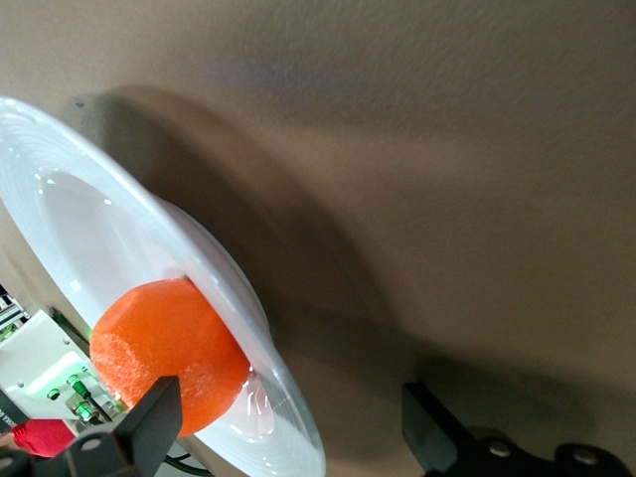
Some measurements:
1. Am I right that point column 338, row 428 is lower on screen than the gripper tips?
yes
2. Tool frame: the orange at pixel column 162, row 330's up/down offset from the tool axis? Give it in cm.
up 2.4 cm
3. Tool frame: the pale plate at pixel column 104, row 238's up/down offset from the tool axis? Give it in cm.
up 5.5 cm
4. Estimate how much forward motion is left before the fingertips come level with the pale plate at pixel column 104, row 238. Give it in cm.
5.0 cm
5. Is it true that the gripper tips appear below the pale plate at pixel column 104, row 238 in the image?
yes
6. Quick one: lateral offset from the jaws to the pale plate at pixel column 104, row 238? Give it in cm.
left 10.5 cm
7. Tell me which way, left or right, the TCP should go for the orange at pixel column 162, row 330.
left
